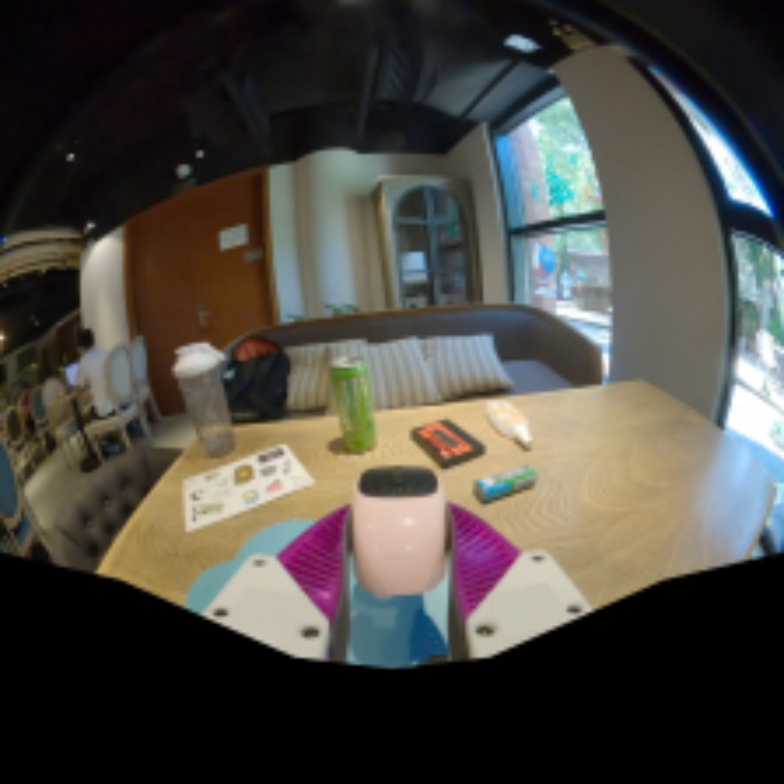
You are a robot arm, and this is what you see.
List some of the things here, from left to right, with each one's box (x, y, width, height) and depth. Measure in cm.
- clear shaker bottle: [172, 343, 62, 115]; 45.5 cm
- white sticker sheet: [182, 444, 133, 88]; 41.8 cm
- black backpack: [224, 336, 66, 88]; 133.9 cm
- gray sofa: [224, 304, 378, 92]; 142.1 cm
- striped pillow: [287, 340, 77, 73]; 143.6 cm
- green drink can: [332, 357, 42, 95]; 46.9 cm
- striped pillow: [354, 340, 87, 70]; 127.6 cm
- glass door cabinet: [374, 178, 106, 130]; 236.6 cm
- striped pillow: [420, 332, 94, 67]; 129.0 cm
- white glue bottle: [486, 399, 46, 49]; 52.1 cm

